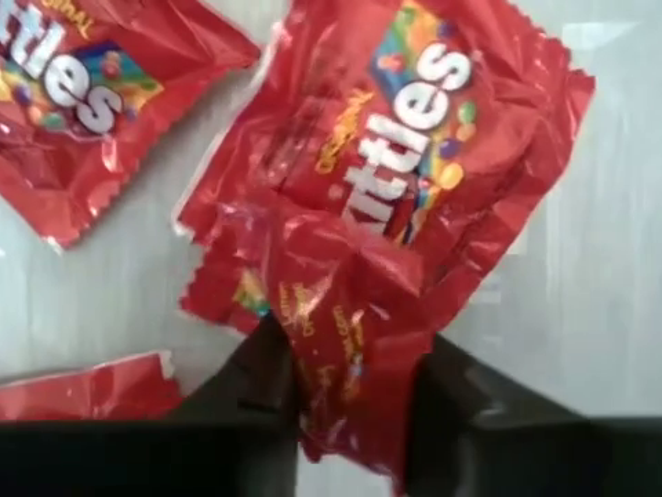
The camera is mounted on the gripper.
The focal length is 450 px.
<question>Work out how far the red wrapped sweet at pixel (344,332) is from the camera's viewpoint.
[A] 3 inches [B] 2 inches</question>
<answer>A</answer>
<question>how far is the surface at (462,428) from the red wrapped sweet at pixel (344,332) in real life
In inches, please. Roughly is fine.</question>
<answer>1 inch</answer>
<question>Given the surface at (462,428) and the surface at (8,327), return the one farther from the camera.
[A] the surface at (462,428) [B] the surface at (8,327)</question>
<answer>B</answer>
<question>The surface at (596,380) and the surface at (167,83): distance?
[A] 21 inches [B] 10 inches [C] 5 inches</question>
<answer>C</answer>
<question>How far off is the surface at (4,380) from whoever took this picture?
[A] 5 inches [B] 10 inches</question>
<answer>A</answer>
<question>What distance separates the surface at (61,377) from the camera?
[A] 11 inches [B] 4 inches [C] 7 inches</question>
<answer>B</answer>
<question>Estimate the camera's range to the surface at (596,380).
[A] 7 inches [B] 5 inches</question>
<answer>B</answer>
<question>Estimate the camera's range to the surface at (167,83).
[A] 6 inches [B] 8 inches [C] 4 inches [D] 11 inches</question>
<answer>C</answer>
